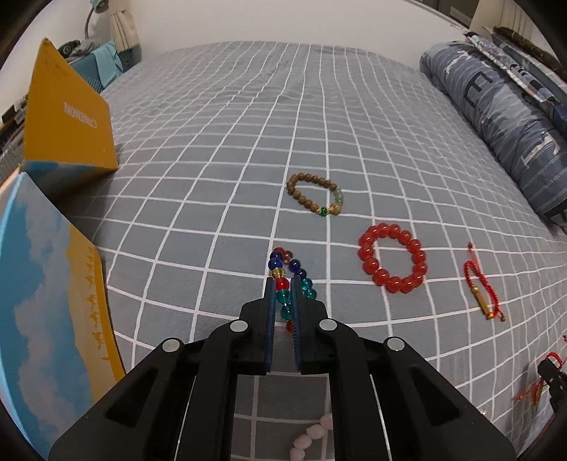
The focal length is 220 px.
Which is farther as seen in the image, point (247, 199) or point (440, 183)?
point (440, 183)

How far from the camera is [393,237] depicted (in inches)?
7.77

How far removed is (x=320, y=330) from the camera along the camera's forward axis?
0.235ft

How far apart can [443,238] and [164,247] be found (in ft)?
0.958

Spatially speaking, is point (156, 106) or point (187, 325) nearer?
point (187, 325)

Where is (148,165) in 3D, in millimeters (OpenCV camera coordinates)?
(-185, -93, 251)

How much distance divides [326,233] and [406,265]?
0.084m

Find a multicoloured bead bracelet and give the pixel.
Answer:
(289, 280)

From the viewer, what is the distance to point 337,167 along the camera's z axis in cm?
26.0

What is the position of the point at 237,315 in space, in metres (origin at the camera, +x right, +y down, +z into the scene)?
(-0.032, 0.060, 0.148)

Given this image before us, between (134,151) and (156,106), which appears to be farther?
(156,106)

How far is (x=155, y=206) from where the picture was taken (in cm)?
20.6

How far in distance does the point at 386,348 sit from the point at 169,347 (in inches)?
2.89

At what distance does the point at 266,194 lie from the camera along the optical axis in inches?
8.85

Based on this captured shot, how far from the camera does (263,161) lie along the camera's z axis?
0.260 m

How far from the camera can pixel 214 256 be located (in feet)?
0.582

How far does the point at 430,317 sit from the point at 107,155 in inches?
16.65

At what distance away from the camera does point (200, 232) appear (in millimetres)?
191

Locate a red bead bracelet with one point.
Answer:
(392,258)

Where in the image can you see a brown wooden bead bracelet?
(314, 193)

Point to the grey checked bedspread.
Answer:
[220,170]
